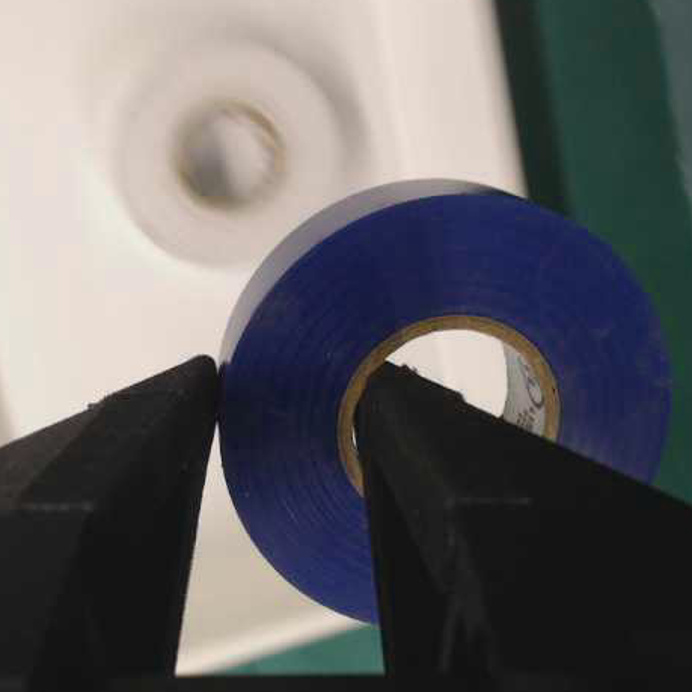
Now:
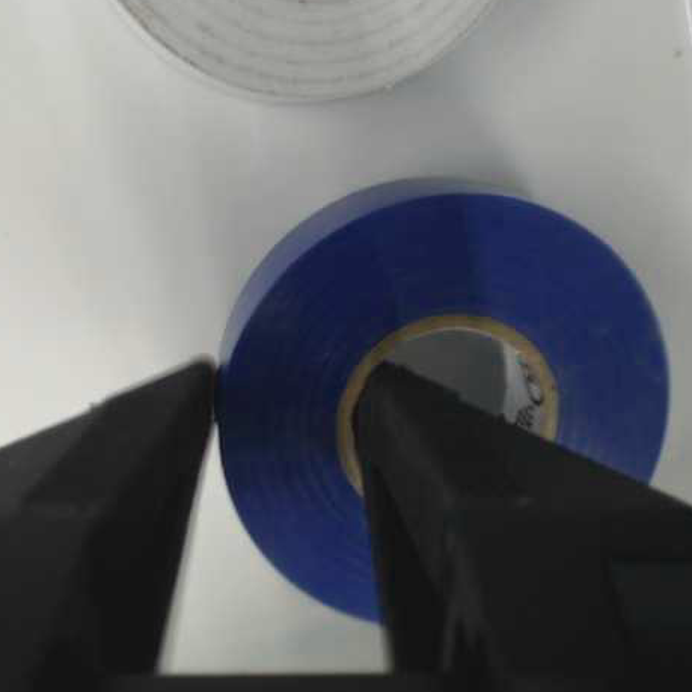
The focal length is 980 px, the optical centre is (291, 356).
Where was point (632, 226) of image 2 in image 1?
hidden
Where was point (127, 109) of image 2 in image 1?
[135, 270]
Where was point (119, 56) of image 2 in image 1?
[131, 244]
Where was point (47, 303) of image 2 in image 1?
[90, 370]
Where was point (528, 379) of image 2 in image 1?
moved
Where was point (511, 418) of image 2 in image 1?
moved
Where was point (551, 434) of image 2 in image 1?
moved
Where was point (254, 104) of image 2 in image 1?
[200, 267]
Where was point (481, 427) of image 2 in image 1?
on the gripper
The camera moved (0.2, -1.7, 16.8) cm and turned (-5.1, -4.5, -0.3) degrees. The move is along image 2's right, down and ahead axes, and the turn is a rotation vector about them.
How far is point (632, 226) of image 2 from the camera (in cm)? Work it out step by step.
Same point in image 1: hidden, so can't triangulate
Depth: about 19.2 cm
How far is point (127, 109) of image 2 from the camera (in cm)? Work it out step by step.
Same point in image 1: (135, 270)
Lens distortion: small
With the camera's turn undone = (135, 270) rotated by (5.1, 4.5, 0.3) degrees = (212, 182)
Disparity in x = 212 - 127 = 85 px
Pixels from centre = 212 - 291 = -79 px
Depth = (focal length * move right - pixels from centre * move ahead) / disparity = (980 * 0.2 - (-79) * 16.8) / 85 = (196 - (-1327.2)) / 85 = 1523.2 / 85 = 17.9 cm
